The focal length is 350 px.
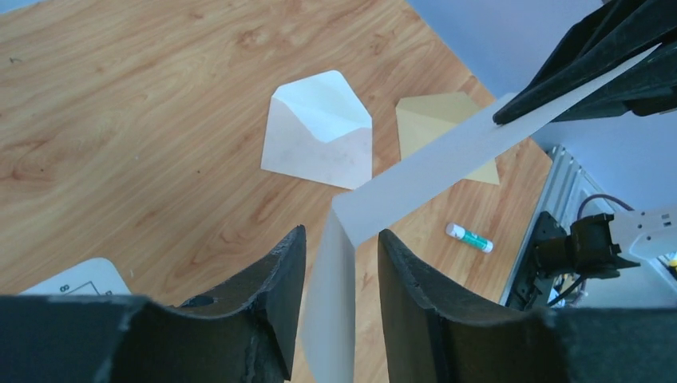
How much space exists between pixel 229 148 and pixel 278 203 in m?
0.092

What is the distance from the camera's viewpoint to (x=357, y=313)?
435mm

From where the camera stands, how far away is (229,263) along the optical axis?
1.263 feet

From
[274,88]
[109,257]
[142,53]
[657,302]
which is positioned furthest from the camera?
[657,302]

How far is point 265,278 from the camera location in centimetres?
8.9

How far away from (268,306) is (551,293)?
670 millimetres

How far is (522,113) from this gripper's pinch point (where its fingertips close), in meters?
0.098

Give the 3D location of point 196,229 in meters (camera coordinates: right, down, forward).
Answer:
(-0.164, 0.038, 0.381)

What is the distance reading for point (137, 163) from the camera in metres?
0.376

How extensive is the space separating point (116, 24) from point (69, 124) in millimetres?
146

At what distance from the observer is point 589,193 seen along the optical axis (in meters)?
0.770

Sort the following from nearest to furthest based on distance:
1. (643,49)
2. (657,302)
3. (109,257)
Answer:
(643,49) < (109,257) < (657,302)

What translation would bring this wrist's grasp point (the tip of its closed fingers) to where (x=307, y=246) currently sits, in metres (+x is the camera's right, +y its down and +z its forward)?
(-0.045, 0.047, 0.283)

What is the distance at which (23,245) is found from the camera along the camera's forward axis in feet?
1.019

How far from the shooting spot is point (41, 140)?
1.125 feet

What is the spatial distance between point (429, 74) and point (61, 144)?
56.8 centimetres

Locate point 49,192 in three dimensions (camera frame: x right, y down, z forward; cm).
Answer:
(-28.7, -0.2, 33.2)

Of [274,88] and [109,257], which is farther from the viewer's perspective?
[274,88]

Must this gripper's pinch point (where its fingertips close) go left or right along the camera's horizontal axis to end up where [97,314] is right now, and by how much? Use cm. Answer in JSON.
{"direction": "left", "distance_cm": 2.2}

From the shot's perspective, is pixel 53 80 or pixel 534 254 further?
pixel 534 254

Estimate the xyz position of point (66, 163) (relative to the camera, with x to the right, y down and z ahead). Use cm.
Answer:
(-28.2, -3.1, 34.6)

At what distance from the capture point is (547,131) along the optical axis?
2.591 ft

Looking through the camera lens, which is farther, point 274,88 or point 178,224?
point 274,88

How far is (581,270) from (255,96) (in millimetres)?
548

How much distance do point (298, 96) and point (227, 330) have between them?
0.482 m

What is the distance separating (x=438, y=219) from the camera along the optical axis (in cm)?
54.5

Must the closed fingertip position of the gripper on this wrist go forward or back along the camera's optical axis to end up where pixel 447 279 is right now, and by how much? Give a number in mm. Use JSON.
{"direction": "back", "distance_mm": 57}
